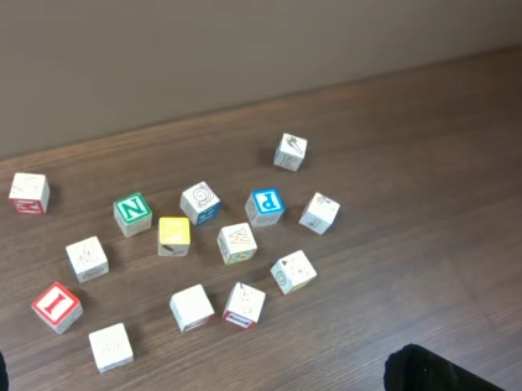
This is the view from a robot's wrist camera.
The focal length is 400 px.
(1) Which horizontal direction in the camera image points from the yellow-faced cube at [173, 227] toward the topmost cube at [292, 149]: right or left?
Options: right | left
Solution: right
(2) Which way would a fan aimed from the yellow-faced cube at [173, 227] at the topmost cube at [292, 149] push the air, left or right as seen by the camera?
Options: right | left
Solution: right
